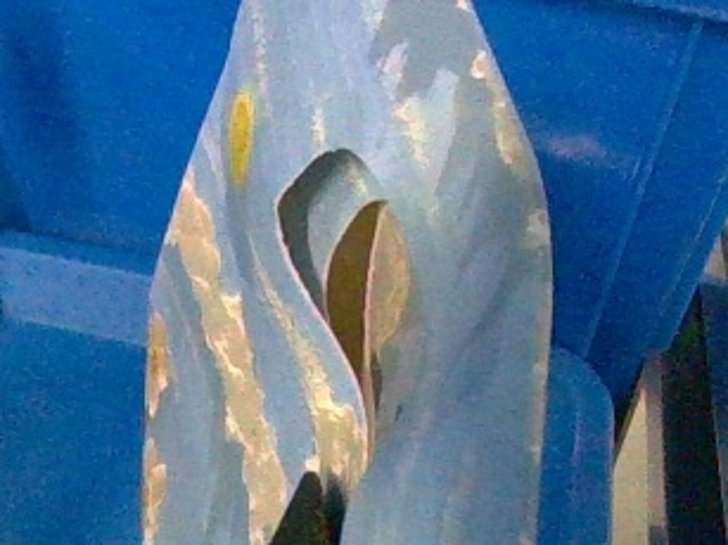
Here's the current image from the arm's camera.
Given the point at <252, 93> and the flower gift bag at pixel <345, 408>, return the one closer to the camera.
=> The flower gift bag at pixel <345, 408>.
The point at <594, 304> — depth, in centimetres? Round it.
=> 36 cm.
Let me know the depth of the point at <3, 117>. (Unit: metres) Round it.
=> 0.37 m.
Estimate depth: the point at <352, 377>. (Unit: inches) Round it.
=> 4 in.
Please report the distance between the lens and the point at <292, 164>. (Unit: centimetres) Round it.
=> 10 cm.
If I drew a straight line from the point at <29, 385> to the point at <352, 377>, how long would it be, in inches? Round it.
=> 11 in.
